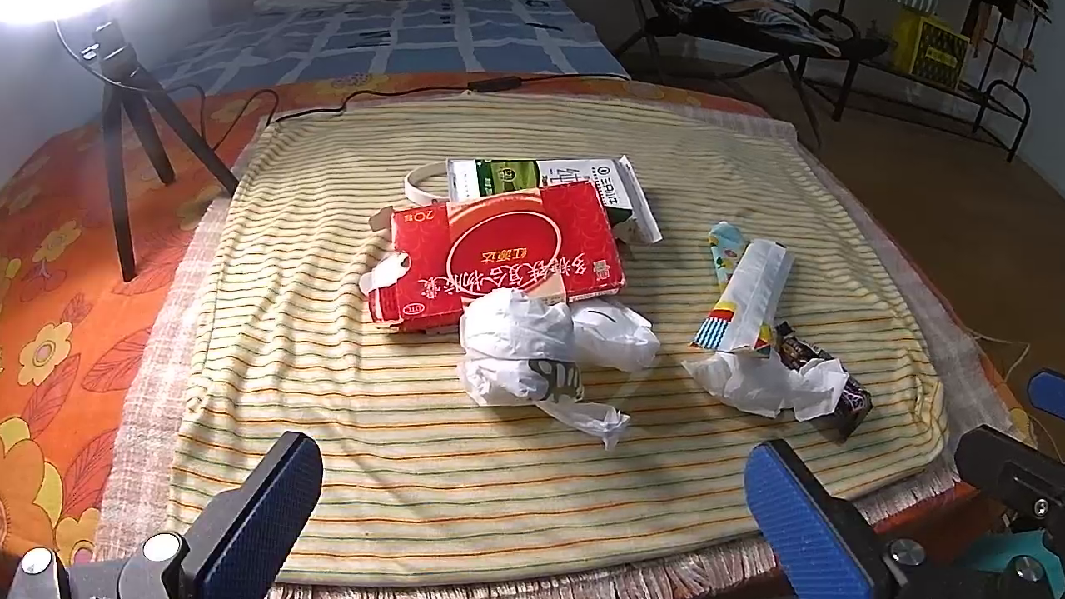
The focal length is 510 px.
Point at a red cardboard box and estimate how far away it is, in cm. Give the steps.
Location: (547, 240)
Edge pixels: (374, 277), (610, 231)
Size in pixels = sqrt((610 - 374)**2 + (277 - 231)**2) = 240 px
Real size ~ 14.2 cm
Depth = focal length * real size / size in pixels = 510 * 14.2 / 240 = 30.2 cm
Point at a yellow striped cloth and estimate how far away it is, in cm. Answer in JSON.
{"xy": [440, 488], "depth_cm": 22.3}
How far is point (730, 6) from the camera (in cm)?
93.3
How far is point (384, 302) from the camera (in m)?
0.276
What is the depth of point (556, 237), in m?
0.300
